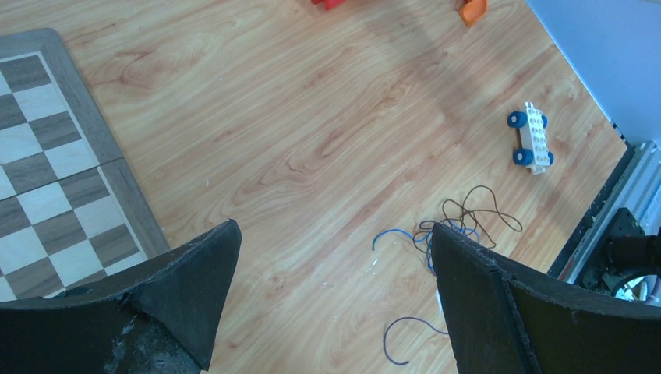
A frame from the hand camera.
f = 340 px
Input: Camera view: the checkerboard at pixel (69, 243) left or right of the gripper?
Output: left
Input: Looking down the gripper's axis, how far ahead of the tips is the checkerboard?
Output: 6.6 cm
